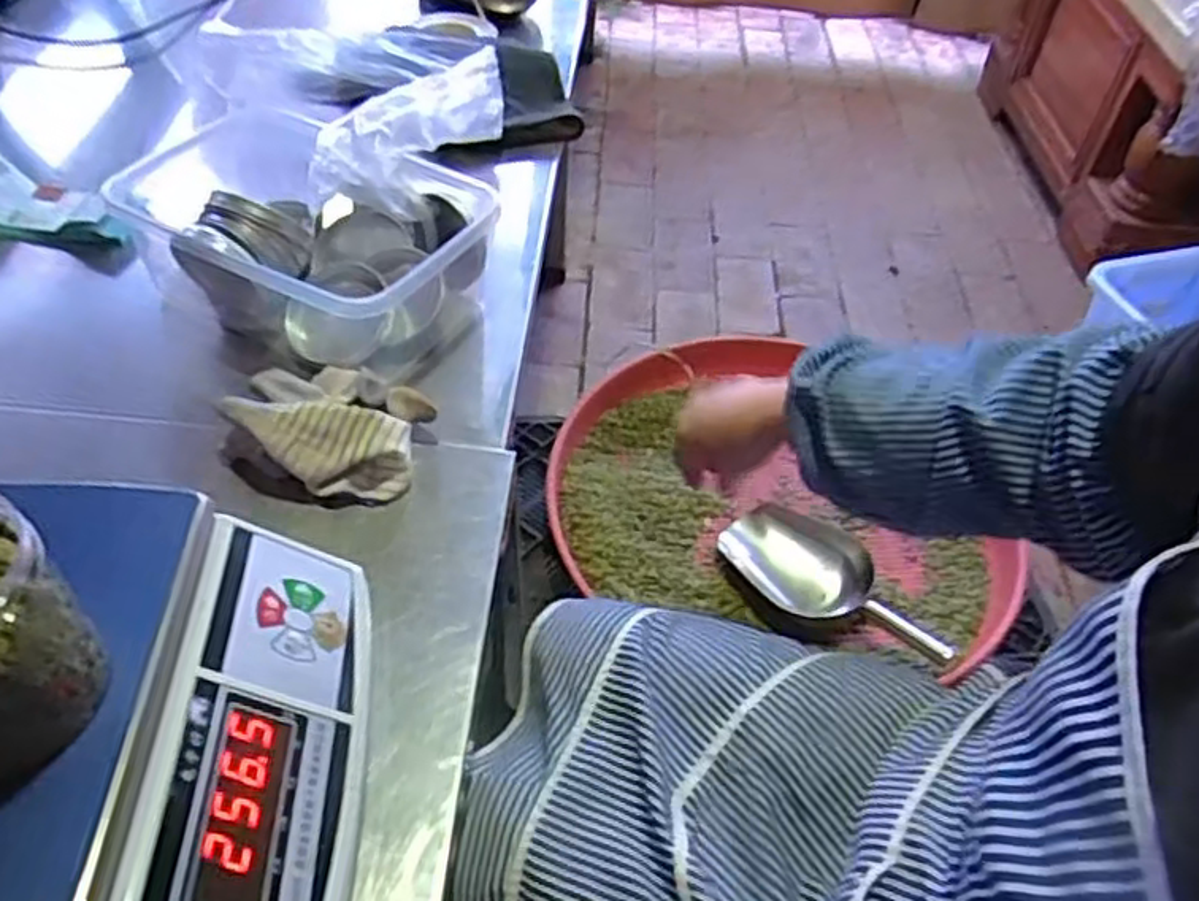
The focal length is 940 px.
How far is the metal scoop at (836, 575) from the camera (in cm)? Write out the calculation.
Edges: (717, 536), (955, 657)
Physical size ≈ 28.7 cm
Size in pixels = sqrt((955 - 717)^2 + (657 - 536)^2) = 267 px
Depth = focal length * physical size / size in pixels = 940 * 28.7 / 267 = 101.0 cm
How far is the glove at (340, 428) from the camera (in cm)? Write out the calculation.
Edges: (219, 411), (437, 413)
Physical size ≈ 15.7 cm
Size in pixels = sqrt((437 - 219)^2 + (413 - 411)^2) = 218 px
Depth = focal length * physical size / size in pixels = 940 * 15.7 / 218 = 67.7 cm
